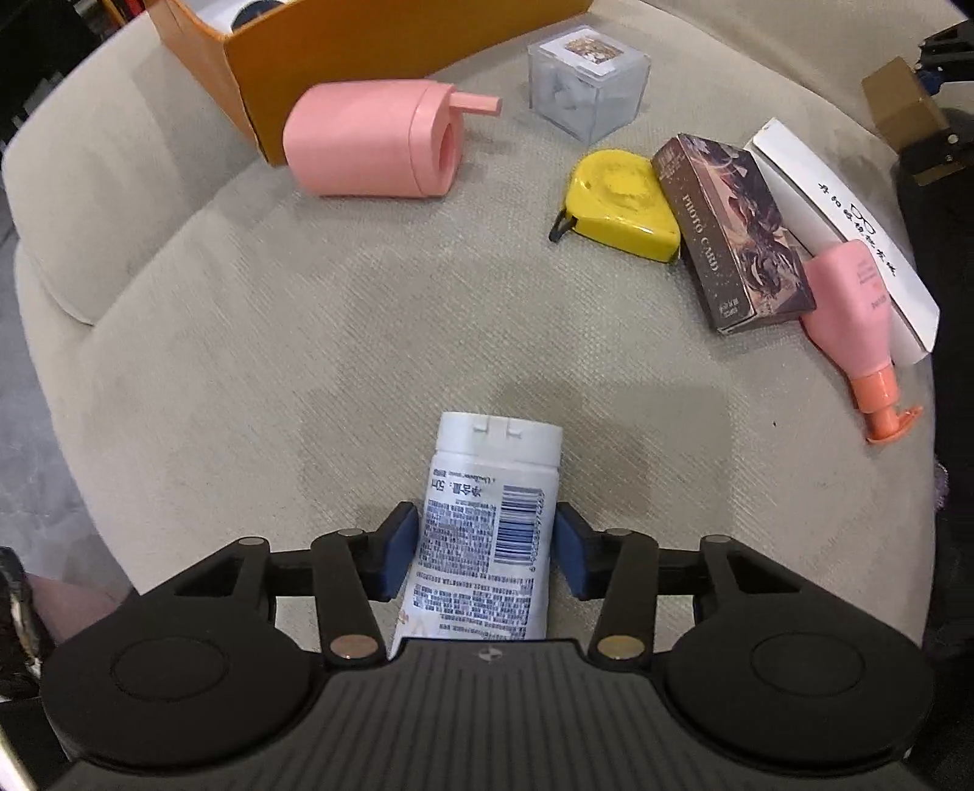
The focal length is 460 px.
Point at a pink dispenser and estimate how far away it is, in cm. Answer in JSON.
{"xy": [366, 146], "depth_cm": 16.0}
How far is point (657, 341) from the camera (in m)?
0.180
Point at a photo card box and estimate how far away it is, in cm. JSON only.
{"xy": [731, 232], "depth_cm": 15.2}
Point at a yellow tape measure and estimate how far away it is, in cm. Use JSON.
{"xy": [621, 201], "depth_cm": 17.7}
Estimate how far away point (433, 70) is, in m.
0.233
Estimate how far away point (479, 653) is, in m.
0.061
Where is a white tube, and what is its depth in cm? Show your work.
Pixel: (487, 487)
Endpoints: (420, 532), (549, 544)
Size in the image = sqrt((549 - 420)**2 + (544 - 532)**2) = 130 px
True size ~ 3.9 cm
Depth = focal length * true size / size in the image = 460 * 3.9 / 130 = 13.8 cm
